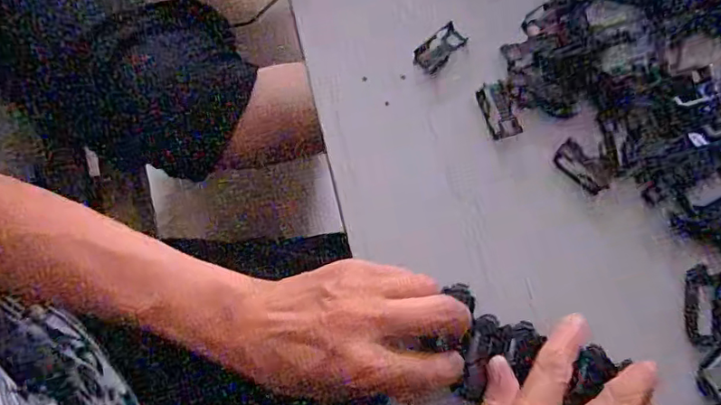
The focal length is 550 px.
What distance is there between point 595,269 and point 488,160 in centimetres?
10.1

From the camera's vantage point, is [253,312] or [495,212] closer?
[253,312]

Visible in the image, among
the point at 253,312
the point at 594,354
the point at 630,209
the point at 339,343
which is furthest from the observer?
the point at 630,209

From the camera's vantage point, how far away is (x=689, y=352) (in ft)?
1.137

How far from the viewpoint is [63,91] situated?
0.499 metres

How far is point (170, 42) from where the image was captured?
50.5cm

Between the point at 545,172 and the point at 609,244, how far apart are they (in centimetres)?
6.4

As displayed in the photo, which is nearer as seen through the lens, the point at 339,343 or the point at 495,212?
the point at 339,343

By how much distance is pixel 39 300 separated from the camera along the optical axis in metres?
0.303

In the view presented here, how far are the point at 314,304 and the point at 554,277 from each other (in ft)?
0.573

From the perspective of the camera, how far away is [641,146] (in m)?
0.372

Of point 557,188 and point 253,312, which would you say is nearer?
point 253,312

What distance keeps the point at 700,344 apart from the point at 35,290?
0.396 meters

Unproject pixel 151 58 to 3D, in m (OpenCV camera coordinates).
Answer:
(-0.192, -0.132, 0.506)

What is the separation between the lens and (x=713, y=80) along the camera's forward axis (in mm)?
389

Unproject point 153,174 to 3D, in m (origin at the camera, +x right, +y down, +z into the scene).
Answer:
(-0.190, -0.025, 0.506)

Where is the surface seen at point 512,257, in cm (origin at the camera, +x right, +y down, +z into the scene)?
(10.4, 3.7, 37.9)

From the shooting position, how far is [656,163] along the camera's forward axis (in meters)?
0.370

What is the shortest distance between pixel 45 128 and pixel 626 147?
483mm

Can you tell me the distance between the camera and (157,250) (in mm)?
321

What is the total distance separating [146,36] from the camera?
0.501 meters

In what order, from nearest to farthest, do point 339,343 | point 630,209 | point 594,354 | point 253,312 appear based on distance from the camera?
point 339,343
point 253,312
point 594,354
point 630,209

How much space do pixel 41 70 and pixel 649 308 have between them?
524 millimetres
